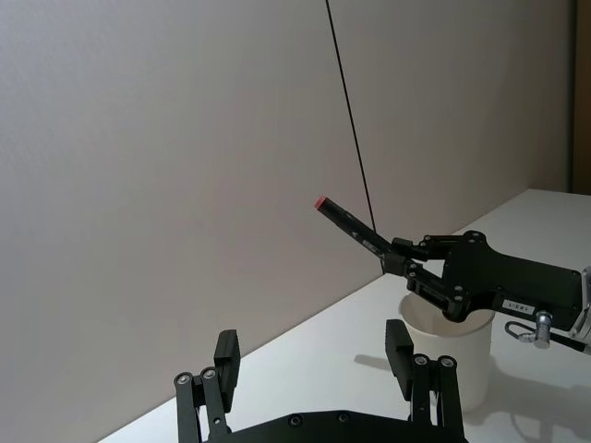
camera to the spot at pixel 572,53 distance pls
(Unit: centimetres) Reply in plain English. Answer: The spot at pixel 572,53 lies at roughly 77.5cm from the camera.
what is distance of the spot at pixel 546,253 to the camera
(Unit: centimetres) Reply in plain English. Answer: The picture puts the spot at pixel 546,253 at a depth of 58.4cm.
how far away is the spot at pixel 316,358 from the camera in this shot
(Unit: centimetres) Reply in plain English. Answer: Measured from the camera, the spot at pixel 316,358 is 49.5cm away.
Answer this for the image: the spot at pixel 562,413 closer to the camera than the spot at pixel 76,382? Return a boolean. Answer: true
